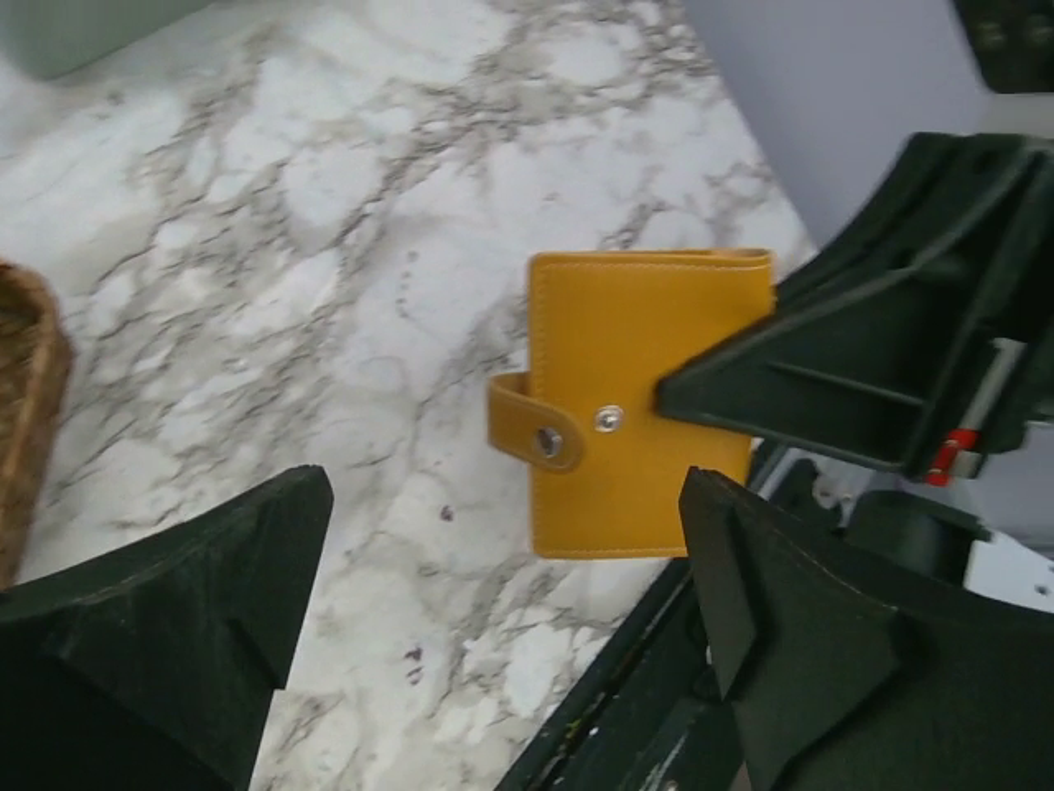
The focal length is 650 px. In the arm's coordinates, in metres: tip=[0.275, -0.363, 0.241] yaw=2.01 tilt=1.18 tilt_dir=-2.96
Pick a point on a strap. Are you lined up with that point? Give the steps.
Strap: at (529, 427)
Spot straight below the gripper: (293, 523)
Gap right in the picture ≈ 0.029 m
Gap up in the picture ≈ 0.023 m
Picture right, in the arm's axes = (cos(yaw), sin(yaw)) = (cos(2.01), sin(2.01)) = (-0.425, 0.905)
Picture up, in the arm's axes = (-sin(yaw), cos(yaw)) = (-0.905, -0.425)
Move = gap right * picture right + gap up * picture up = 0.029 * (-0.425, 0.905) + 0.023 * (-0.905, -0.425) = (-0.033, 0.016) m
Target = tip + move = (0.275, -0.363) + (-0.033, 0.016) = (0.242, -0.347) m
Length of the move = sqrt((-0.033)^2 + 0.016^2) = 0.037 m
Lined up (within 0.02 m)? 0.037 >= 0.02, so no
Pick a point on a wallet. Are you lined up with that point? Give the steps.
Wallet: at (620, 320)
Spot straight below the gripper: (293, 523)
Gap right in the picture ≈ 0.046 m
Gap up in the picture ≈ 0.053 m
Picture right, in the arm's axes = (cos(yaw), sin(yaw)) = (cos(2.01), sin(2.01)) = (-0.425, 0.905)
Picture up, in the arm's axes = (-sin(yaw), cos(yaw)) = (-0.905, -0.425)
Move = gap right * picture right + gap up * picture up = 0.046 * (-0.425, 0.905) + 0.053 * (-0.905, -0.425) = (-0.068, 0.019) m
Target = tip + move = (0.275, -0.363) + (-0.068, 0.019) = (0.207, -0.344) m
Length of the move = sqrt((-0.068)^2 + 0.019^2) = 0.071 m
Lined up (within 0.02 m)? 0.071 >= 0.02, so no
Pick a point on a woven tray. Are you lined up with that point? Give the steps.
Woven tray: at (27, 445)
Spot straight below the gripper: (293, 523)
Gap right in the picture ≈ -0.108 m
Gap up in the picture ≈ 0.021 m
Picture right, in the arm's axes = (cos(yaw), sin(yaw)) = (cos(2.01), sin(2.01)) = (-0.425, 0.905)
Picture up, in the arm's axes = (-sin(yaw), cos(yaw)) = (-0.905, -0.425)
Move = gap right * picture right + gap up * picture up = -0.108 * (-0.425, 0.905) + 0.021 * (-0.905, -0.425) = (0.027, -0.107) m
Target = tip + move = (0.275, -0.363) + (0.027, -0.107) = (0.302, -0.470) m
Length of the move = sqrt(0.027^2 + (-0.107)^2) = 0.110 m
Lined up (within 0.02 m)? 0.110 >= 0.02, so no
